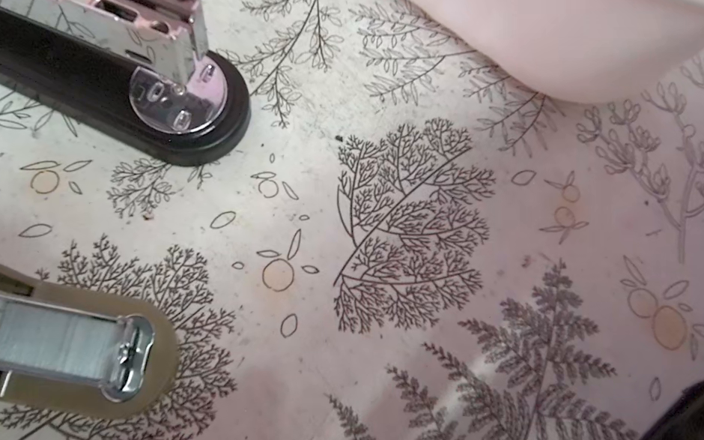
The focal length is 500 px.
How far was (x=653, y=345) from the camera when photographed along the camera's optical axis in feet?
0.53

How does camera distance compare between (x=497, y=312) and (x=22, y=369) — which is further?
(x=497, y=312)

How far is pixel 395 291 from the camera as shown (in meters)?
0.15

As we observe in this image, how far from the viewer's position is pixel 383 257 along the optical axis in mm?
154

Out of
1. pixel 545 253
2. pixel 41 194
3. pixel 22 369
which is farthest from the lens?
pixel 545 253

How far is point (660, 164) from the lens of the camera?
0.608 ft

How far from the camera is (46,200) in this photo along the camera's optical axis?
0.462 ft

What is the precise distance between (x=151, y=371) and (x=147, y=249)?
1.32 inches

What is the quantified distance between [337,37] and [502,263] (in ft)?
0.30

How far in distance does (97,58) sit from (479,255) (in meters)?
0.13

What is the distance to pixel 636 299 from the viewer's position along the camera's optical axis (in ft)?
0.54

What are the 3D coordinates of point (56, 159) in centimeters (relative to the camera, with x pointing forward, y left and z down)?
(14.5, 8.8, -1.7)

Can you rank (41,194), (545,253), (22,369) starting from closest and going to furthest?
(22,369) < (41,194) < (545,253)

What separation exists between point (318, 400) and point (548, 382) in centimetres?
6.7

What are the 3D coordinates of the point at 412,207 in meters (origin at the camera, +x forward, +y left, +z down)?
(0.161, -0.019, -0.004)

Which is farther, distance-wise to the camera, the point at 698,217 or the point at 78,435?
the point at 698,217

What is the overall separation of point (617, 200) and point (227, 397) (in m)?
0.14

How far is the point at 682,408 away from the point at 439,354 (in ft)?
0.19

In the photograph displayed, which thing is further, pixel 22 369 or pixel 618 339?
pixel 618 339

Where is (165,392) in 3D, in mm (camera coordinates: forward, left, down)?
(131, 49, 42)

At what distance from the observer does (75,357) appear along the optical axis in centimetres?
11.4

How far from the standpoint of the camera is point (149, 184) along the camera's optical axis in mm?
148

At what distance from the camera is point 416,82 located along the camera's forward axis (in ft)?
0.58
